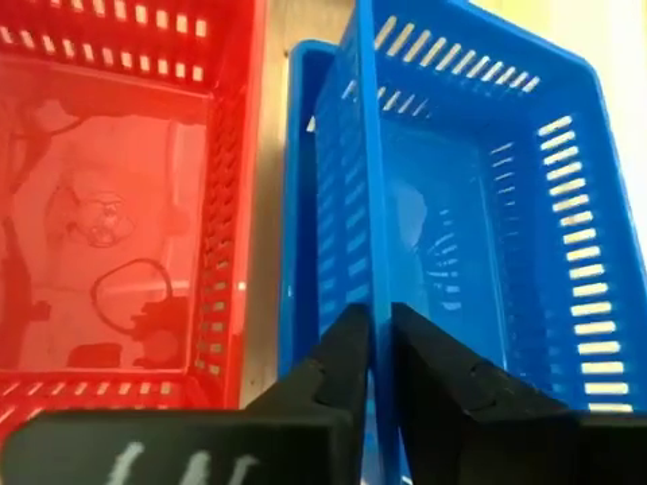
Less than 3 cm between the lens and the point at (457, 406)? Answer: nope
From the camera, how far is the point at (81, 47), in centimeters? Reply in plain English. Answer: From the lens, the point at (81, 47) is about 16.9 cm away.
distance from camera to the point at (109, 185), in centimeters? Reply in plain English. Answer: The point at (109, 185) appears at a camera distance of 17.6 cm.
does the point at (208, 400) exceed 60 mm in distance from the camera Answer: yep
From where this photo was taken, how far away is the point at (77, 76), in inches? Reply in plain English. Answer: From the lens, the point at (77, 76) is about 7.0 in away.
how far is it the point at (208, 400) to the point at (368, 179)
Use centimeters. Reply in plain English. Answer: In the real scene, the point at (208, 400) and the point at (368, 179) are separated by 8.7 cm, point to point.
